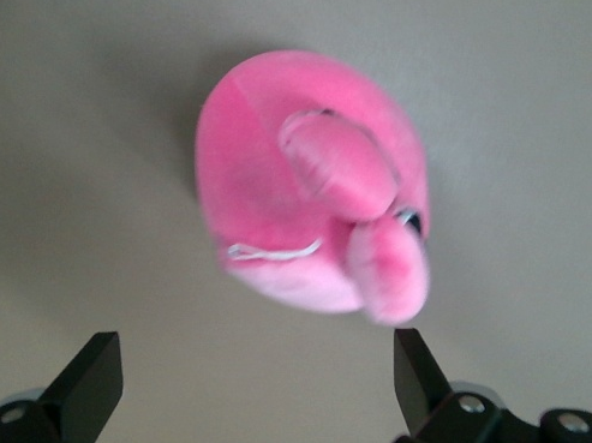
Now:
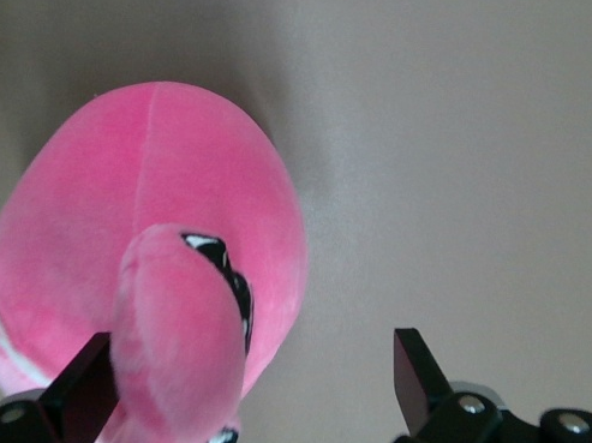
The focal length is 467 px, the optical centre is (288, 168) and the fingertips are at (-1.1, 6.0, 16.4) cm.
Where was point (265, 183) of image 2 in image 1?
[334, 72]
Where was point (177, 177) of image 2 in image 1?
[281, 103]
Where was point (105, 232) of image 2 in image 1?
[264, 158]
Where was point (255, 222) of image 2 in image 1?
[345, 97]
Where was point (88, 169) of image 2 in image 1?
[231, 138]
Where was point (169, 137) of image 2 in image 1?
[260, 88]
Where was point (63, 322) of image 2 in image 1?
[278, 221]
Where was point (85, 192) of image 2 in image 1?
[239, 149]
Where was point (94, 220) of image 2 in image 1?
[254, 157]
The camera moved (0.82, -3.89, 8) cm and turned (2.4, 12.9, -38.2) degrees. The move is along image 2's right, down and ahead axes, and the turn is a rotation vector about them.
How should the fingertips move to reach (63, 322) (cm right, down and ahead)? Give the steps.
In image 1: (278, 221)
Lens distortion: small
Corrected for the turn = (278, 221) rotated by (-2.4, -12.9, 38.2) degrees = (139, 189)
Disparity in y = 189 - 322 = -133 px
Pixels from centre = 189 - 168 = 21 px
Depth = (focal length * move down - pixels from centre * move ahead) / disparity = (467 * (-3.89) - 21 * 8) / (-133) = (-1816.63 - 168) / (-133) = -1984.63 / (-133) = 14.9 cm
Right of the camera = (x - centre x) * depth / focal length = (63 - 288) * 14.9 / 467 = -7.2 cm
Down from the camera = (y - centre y) * depth / focal length = (322 - 168) * 14.9 / 467 = 4.9 cm
Offset = (right, down, depth) - fingertips = (-7.2, 4.9, 14.9) - (-1.1, 6.0, 16.4) = (-6.1, -1.1, -1.5) cm
Would closing now pinch that exact spot? no
